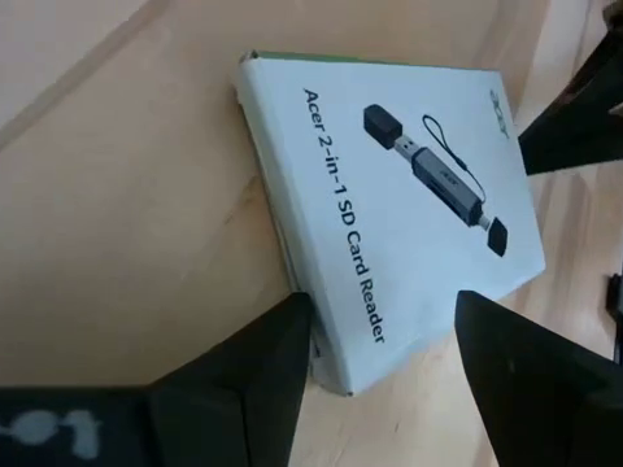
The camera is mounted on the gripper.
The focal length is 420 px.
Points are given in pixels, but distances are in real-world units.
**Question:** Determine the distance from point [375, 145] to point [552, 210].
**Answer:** That's roughly 15.0 cm.

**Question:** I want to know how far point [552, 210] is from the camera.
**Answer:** Looks like 21.0 cm.

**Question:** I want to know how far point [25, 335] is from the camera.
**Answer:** Close to 8.0 cm.

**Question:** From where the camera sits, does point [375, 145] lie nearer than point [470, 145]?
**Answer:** yes

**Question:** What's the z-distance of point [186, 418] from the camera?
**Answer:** Roughly 4.1 cm.

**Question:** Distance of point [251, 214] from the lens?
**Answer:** It's 10.8 cm away.

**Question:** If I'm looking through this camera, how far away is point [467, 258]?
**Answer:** 12.5 cm.

